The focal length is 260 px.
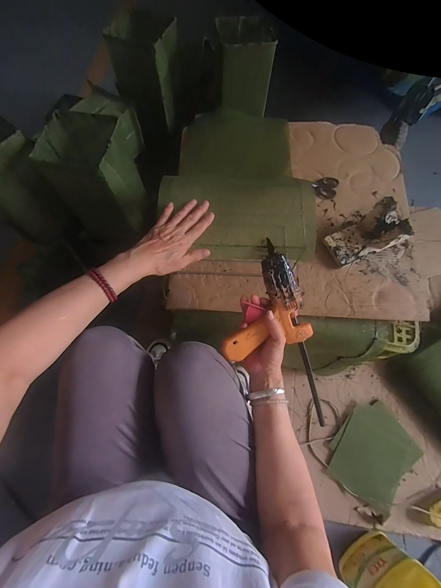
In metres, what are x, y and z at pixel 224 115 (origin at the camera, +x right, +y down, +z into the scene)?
(0.011, -0.511, 0.755)

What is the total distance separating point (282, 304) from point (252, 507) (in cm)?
30.3

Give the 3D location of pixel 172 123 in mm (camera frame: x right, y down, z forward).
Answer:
(-152, -534, 827)

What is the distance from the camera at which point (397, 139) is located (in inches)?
41.91

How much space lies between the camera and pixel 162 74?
0.691 m

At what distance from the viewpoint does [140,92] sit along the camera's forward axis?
0.777 meters

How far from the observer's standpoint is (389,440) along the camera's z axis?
0.758 meters

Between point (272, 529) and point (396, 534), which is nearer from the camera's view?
point (272, 529)

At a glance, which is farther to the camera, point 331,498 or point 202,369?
point 331,498

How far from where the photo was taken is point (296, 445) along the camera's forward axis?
39.6 cm

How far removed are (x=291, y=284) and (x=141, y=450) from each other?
37.7 cm

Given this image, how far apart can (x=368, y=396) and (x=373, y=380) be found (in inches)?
2.21

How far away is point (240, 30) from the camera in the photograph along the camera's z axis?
0.708m

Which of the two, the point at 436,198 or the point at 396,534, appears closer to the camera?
the point at 396,534

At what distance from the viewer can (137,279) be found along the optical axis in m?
0.401

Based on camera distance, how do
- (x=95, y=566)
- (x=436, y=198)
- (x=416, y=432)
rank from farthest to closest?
(x=436, y=198) → (x=416, y=432) → (x=95, y=566)

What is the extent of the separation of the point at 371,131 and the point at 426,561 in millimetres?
1150

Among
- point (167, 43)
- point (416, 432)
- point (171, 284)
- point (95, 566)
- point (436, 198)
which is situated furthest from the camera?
point (436, 198)

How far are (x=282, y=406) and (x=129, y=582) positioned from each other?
0.281 metres

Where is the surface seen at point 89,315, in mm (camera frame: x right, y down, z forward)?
(-183, 30, 368)

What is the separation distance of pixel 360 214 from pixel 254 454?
1.903 ft

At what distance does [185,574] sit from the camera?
0.223 metres

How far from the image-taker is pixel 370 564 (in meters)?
0.593
